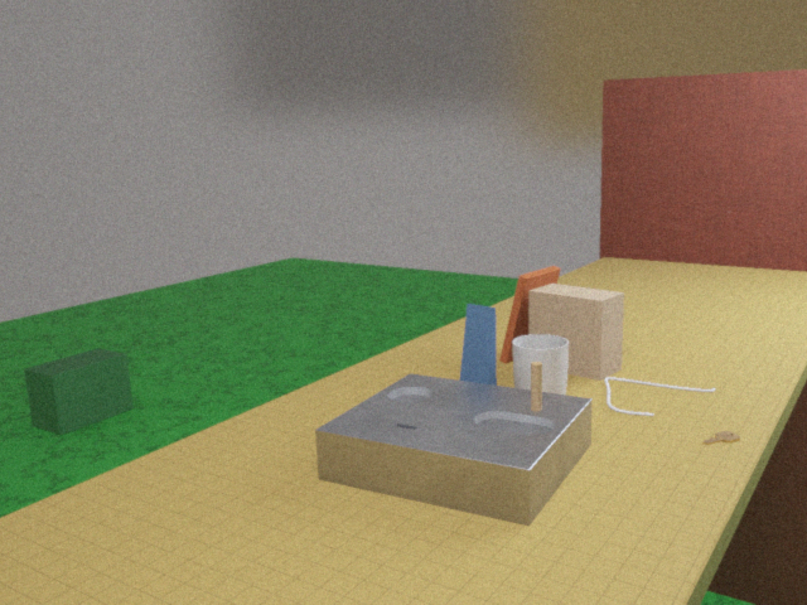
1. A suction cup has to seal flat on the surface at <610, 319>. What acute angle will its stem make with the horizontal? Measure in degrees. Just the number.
0
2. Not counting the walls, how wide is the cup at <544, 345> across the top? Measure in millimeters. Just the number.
63
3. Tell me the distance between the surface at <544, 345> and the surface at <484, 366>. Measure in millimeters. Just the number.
101
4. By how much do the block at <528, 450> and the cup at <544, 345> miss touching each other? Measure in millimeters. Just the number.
84
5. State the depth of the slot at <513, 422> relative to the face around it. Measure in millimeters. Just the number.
8
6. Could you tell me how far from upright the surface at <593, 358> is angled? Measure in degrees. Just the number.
0
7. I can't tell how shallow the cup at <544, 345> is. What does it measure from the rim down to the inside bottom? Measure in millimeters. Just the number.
60
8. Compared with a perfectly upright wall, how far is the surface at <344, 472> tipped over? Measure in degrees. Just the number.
0
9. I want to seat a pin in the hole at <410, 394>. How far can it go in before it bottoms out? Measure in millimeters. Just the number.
9
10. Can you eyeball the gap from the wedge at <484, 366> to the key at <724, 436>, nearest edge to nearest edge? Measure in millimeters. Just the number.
234
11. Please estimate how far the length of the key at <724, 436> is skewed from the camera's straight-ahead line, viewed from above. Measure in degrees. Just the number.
69
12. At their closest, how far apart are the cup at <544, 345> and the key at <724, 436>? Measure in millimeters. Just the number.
179
